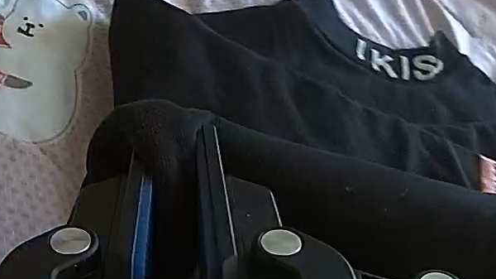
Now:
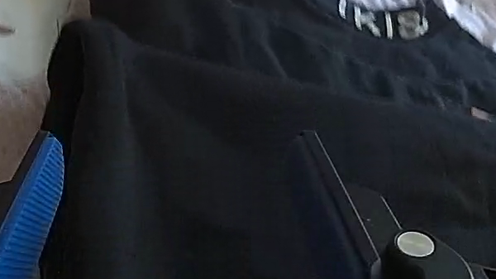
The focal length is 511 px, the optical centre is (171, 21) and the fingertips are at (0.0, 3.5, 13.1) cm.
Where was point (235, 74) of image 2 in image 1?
[265, 139]
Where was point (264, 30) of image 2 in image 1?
[286, 81]
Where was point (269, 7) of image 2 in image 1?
[290, 54]
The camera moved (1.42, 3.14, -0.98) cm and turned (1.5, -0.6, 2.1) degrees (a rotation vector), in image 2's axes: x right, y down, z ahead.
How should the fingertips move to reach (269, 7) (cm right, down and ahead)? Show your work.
Same point in image 1: (290, 54)
Lens distortion: small
Corrected for the turn = (290, 54) rotated by (-1.5, 0.6, -2.1) degrees = (297, 63)
Shift in y = 63 - 7 = 56 px
Pixels from centre = 63 - 21 = 42 px
Depth = (focal length * move down - pixels from centre * move ahead) / shift = (511 * 3.14 - 42 * (-0.98)) / 56 = (1604.54 - (-41.16)) / 56 = 1645.7 / 56 = 29.4 cm
Right of the camera = (x - centre x) * depth / focal length = (269 - 171) * 29.4 / 511 = 5.6 cm
Down from the camera = (y - centre y) * depth / focal length = (7 - 21) * 29.4 / 511 = -0.8 cm
Offset = (right, down, depth) - fingertips = (5.6, -0.8, 29.4) - (0.0, 3.5, 13.1) = (5.6, -4.3, 16.3) cm
Between the fingers? no
